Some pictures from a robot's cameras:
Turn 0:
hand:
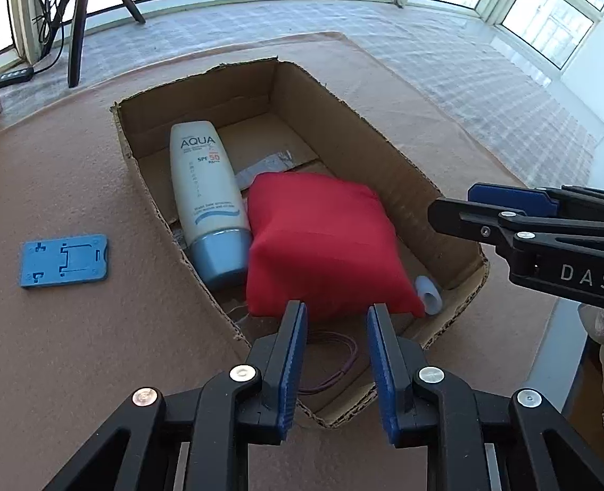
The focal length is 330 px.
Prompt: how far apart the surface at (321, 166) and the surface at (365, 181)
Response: Around 1.9 inches

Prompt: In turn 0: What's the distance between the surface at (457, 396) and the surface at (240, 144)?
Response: Around 10.5 inches

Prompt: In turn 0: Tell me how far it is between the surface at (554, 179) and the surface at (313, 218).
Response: Around 18.6 inches

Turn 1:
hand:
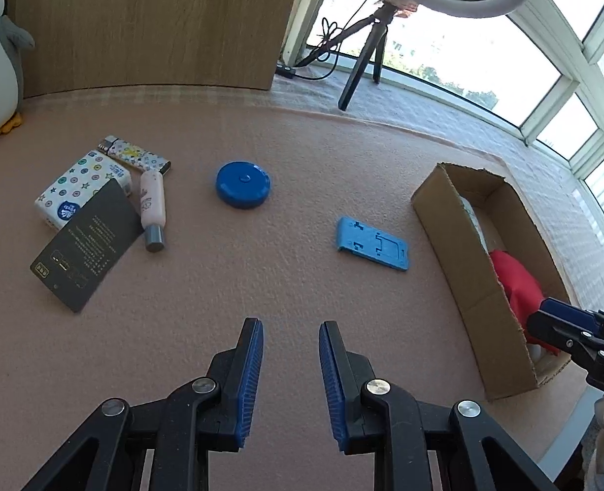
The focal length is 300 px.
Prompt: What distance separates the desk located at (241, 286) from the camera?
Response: Around 8.7 inches

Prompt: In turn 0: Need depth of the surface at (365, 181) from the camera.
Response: Around 10.5 inches

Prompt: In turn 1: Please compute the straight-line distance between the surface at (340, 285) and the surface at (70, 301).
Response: Around 8.3 inches

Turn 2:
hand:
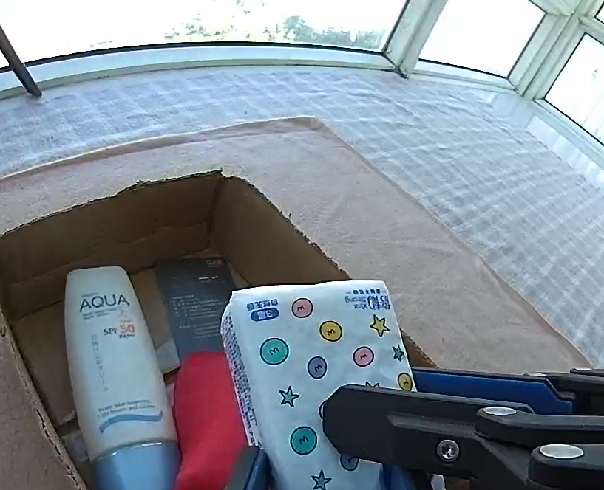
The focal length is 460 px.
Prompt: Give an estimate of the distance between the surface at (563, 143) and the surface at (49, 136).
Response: Around 46.0 inches

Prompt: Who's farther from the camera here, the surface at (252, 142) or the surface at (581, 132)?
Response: The surface at (581, 132)

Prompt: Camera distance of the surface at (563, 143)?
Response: Around 42.1 inches

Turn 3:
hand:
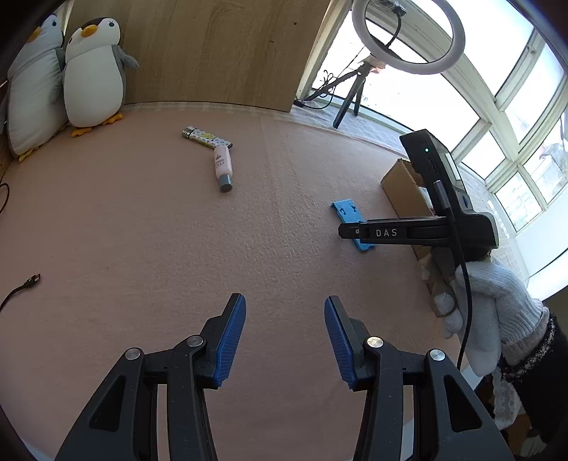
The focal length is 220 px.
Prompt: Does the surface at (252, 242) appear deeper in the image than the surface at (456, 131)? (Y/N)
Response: N

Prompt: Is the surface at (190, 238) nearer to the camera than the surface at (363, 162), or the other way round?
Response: The surface at (190, 238)

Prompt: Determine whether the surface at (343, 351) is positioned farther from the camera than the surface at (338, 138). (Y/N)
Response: N

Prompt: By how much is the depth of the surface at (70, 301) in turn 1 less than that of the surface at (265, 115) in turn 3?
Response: 8.5 inches

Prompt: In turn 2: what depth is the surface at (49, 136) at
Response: Around 15.4 inches

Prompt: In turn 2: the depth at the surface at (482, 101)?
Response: Around 39.6 inches

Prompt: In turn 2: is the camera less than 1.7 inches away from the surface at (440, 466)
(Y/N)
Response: N

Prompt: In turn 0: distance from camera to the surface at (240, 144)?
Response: Around 11.1 inches

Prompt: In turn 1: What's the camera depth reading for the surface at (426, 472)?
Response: Around 1.8 inches

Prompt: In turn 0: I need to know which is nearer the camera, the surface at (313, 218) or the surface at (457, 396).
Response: The surface at (457, 396)

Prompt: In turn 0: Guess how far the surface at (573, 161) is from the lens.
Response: Around 19.3 inches

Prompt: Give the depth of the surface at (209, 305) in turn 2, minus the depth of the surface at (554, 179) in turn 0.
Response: -5.4 inches

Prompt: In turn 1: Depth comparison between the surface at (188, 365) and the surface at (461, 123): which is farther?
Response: The surface at (461, 123)

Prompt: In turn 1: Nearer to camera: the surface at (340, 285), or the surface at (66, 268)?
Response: The surface at (66, 268)

